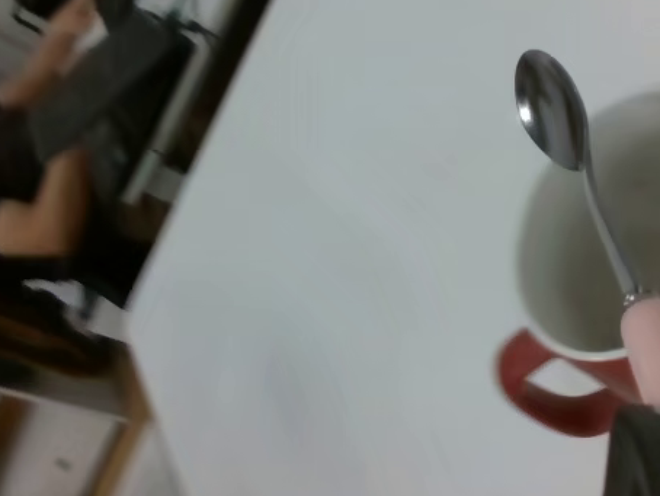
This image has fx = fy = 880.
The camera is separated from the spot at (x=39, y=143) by 122 cm.
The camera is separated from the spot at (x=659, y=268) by 25 cm.
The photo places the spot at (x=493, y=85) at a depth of 45 cm.
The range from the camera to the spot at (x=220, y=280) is 67 cm.
